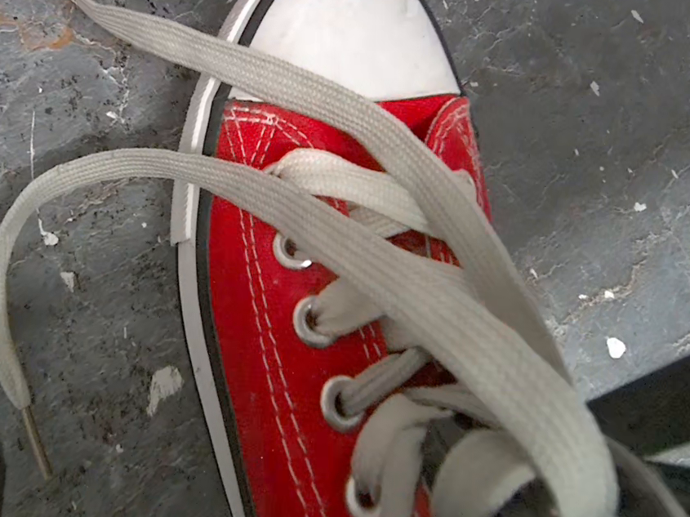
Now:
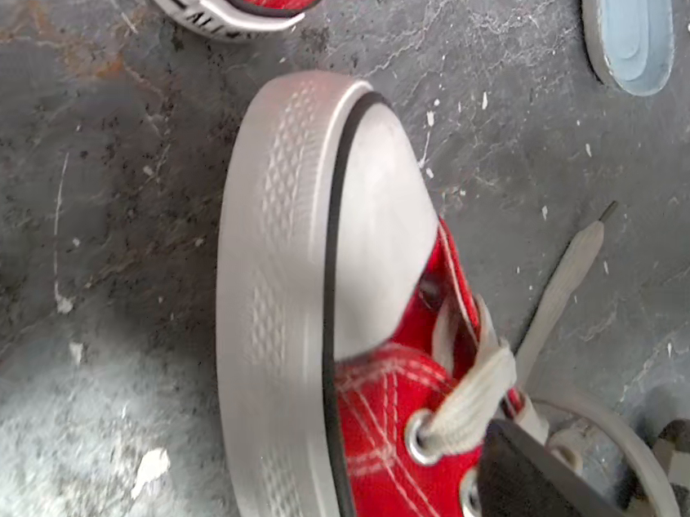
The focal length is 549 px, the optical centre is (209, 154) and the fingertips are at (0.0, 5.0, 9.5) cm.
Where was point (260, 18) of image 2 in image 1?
out of view
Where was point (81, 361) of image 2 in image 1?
[74, 287]
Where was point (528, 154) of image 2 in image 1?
[552, 34]
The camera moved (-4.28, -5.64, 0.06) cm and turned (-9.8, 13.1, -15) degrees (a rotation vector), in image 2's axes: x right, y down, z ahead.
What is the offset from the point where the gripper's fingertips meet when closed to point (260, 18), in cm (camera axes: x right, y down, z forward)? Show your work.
In image 1: out of view, so can't triangulate
Depth ≈ 14.6 cm
Right of the camera ≈ 1.3 cm
Down from the camera ≈ -3.4 cm
Offset = (right, down, depth) - fingertips = (1.3, -3.4, 14.6) - (0.0, 5.0, 9.5) = (1.3, -8.4, 5.1) cm
Between the fingers? no
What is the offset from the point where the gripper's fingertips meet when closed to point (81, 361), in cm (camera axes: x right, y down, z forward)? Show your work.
In image 1: (74, 287)
Lens distortion: small
Corrected for the turn = (74, 287) rotated by (9.8, -13.1, 15) degrees = (-84, 140)
Shift in y = 140 - 361 = -221 px
Pixels from centre = 140 - 154 = -14 px
Depth = (focal length × move down - pixels from centre × move ahead) / shift = (549 × (-5.64) - (-14) × 0.06) / (-221) = (-3096.36 - (-0.84)) / (-221) = -3095.52 / (-221) = 14.0 cm
Right of the camera ≈ -3.3 cm
Down from the camera ≈ 5.0 cm
Offset = (right, down, depth) - fingertips = (-3.3, 5.0, 14.0) - (0.0, 5.0, 9.5) = (-3.3, 0.0, 4.5) cm
Between the fingers? no
